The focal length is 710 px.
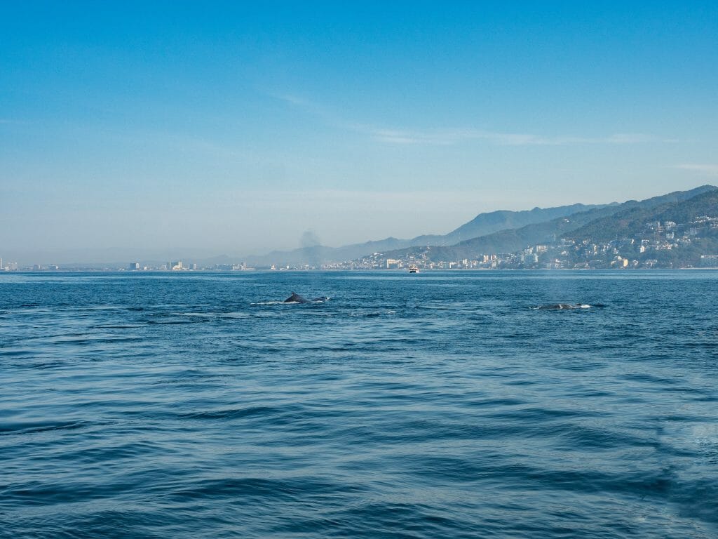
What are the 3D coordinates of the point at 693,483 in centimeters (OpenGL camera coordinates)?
(715, -456, -1511)

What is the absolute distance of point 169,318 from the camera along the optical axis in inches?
2638

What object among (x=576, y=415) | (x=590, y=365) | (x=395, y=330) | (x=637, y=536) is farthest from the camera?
(x=395, y=330)

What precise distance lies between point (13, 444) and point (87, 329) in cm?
3880

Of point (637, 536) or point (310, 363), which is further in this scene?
point (310, 363)

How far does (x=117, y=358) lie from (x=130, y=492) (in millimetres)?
24314

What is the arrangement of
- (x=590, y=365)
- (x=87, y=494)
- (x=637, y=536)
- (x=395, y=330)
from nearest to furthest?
(x=637, y=536) < (x=87, y=494) < (x=590, y=365) < (x=395, y=330)

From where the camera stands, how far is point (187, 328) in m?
56.1

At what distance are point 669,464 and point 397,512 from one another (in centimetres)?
719

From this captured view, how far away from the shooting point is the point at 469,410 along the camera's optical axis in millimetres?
23344

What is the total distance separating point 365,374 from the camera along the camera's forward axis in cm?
3164

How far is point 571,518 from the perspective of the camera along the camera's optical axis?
1318cm

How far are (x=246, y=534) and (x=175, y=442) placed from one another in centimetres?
706

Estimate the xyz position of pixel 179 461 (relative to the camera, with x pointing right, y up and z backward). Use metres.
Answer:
(-4.32, -4.63, -17.06)

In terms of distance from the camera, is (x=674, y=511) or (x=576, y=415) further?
(x=576, y=415)

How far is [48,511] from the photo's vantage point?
1377 centimetres

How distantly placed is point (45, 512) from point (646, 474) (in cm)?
1267

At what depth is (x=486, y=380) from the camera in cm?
2961

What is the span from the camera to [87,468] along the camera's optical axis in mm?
16625

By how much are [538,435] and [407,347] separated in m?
22.8

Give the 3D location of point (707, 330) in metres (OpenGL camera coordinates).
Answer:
(25.01, -4.36, -50.81)

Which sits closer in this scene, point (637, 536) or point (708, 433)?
point (637, 536)

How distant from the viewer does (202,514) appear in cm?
1354
